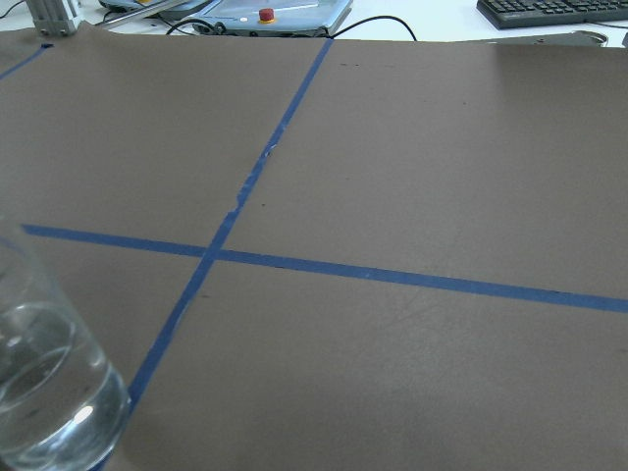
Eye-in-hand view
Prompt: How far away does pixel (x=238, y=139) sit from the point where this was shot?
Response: About 43.6 cm

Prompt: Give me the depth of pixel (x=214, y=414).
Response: About 24.0 cm

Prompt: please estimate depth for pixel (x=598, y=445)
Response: About 21.8 cm

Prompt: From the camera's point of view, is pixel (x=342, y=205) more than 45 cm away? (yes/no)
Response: No

